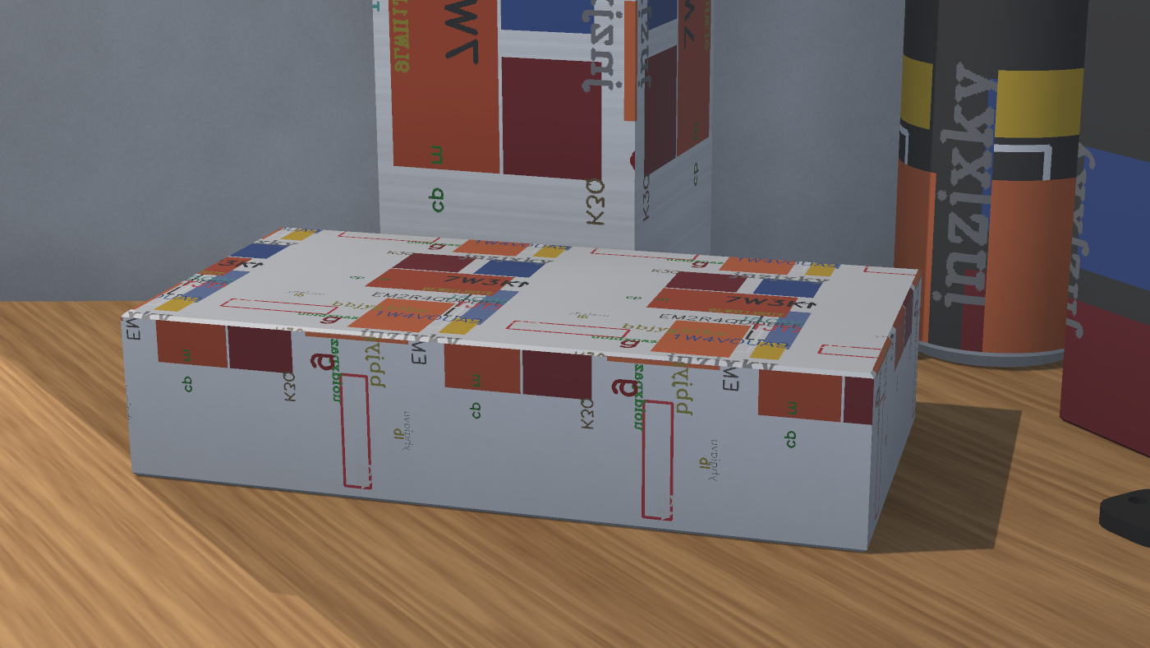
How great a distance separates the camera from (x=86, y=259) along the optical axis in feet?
1.832

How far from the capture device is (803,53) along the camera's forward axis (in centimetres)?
53.9

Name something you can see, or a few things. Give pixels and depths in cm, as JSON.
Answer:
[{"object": "box", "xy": [535, 381], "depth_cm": 39.2}]

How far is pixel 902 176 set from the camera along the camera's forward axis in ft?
1.650

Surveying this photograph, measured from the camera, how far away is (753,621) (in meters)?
0.353

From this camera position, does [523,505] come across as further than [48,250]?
No

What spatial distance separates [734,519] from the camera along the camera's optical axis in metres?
0.388

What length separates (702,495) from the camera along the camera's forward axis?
0.388m

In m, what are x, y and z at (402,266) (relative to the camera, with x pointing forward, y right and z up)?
(0.452, -0.041, 0.014)

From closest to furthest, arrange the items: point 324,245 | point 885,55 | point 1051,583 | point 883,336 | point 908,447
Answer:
point 1051,583
point 883,336
point 908,447
point 324,245
point 885,55

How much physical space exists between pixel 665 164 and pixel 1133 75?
0.389 feet

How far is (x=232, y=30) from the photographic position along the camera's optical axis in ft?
1.769

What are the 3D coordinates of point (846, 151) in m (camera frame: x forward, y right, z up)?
(0.547, 0.077, 0.049)

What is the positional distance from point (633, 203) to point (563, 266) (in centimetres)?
2.6

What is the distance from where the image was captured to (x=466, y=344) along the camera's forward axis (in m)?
0.394

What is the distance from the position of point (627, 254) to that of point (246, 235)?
14.3 centimetres

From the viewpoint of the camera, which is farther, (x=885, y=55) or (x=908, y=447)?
(x=885, y=55)
